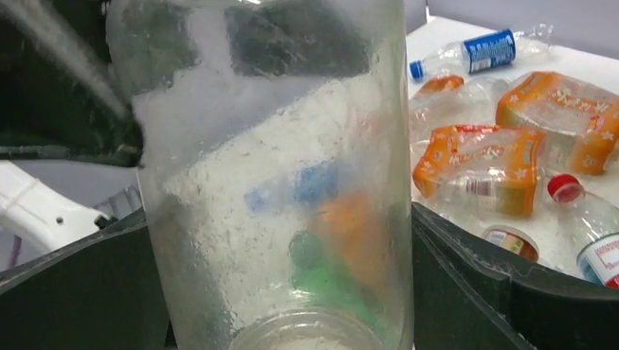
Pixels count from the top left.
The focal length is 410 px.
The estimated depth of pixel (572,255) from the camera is 44.4 centimeters.
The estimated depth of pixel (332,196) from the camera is 9.3 centimeters.
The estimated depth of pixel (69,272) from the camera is 7.9 centimeters.
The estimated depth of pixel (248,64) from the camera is 8.0 centimeters.
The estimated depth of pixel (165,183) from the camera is 8.8 centimeters.
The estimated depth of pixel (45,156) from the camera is 9.8 centimeters.
